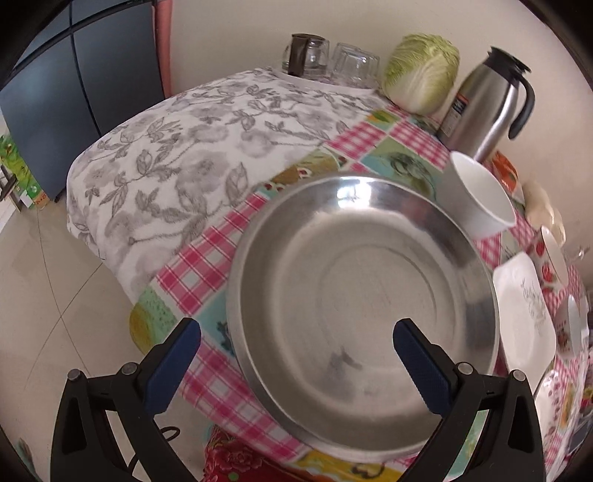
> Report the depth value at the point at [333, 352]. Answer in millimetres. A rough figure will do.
Around 148 mm
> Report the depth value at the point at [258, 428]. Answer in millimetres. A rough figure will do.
Around 117 mm
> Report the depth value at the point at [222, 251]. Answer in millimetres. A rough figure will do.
Around 174 mm
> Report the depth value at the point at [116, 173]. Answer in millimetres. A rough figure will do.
Around 210 mm
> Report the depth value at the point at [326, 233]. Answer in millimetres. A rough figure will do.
Around 196 mm
